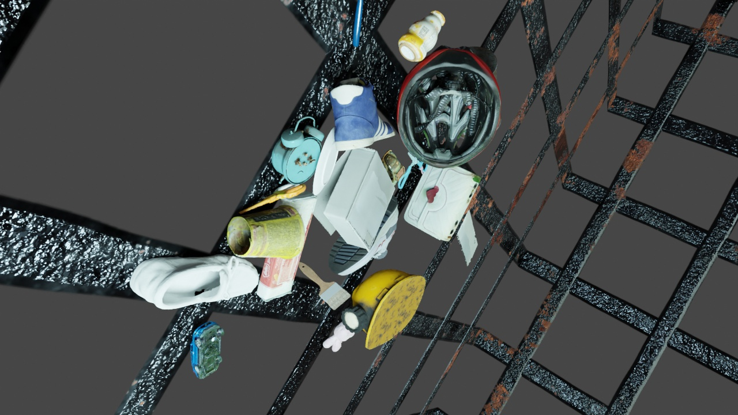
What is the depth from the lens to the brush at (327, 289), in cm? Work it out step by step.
Opposite edges: (300, 262), (342, 304)
True size parallel to the image plane ≈ 12.3 cm
Size in pixels = √((342 − 300)² + (304 − 262)²) = 59 px
Focal length ≈ 530 px
Depth = focal length × true size / size in pixels = 530 × 12.3 / 59 = 110.5 cm
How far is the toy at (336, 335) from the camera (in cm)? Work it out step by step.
Opposite edges: (343, 324), (324, 348)
True size parallel to the image plane ≈ 8.1 cm
Size in pixels = √((343 − 324)² + (348 − 324)²) = 31 px
Depth = focal length × true size / size in pixels = 530 × 8.1 / 31 = 138.5 cm
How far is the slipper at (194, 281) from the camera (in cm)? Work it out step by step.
Opposite edges: (129, 285), (258, 279)
True size parallel to the image plane ≈ 21.5 cm
Size in pixels = √((258 − 129)² + (285 − 279)²) = 129 px
Depth = focal length × true size / size in pixels = 530 × 21.5 / 129 = 88.3 cm
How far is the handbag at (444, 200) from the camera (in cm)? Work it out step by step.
Opposite edges: (458, 166), (425, 233)
True size parallel to the image plane ≈ 20.0 cm
Size in pixels = √((458 − 425)² + (233 − 166)²) = 75 px
Depth = focal length × true size / size in pixels = 530 × 20.0 / 75 = 141.3 cm
